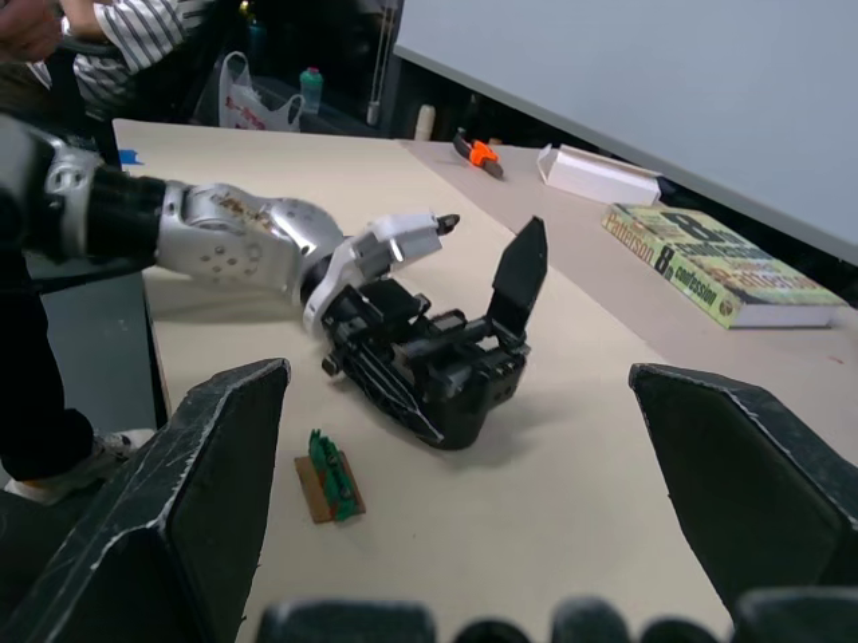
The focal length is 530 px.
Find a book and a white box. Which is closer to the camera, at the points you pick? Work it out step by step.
Book: pixel (746, 288), depth ~ 55.3 cm
White box: pixel (603, 180), depth ~ 78.9 cm
Comparison: 55.3 < 78.9
Closer: book
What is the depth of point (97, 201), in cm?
30.1
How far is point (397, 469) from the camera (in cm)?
28.4
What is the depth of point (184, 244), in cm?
32.5
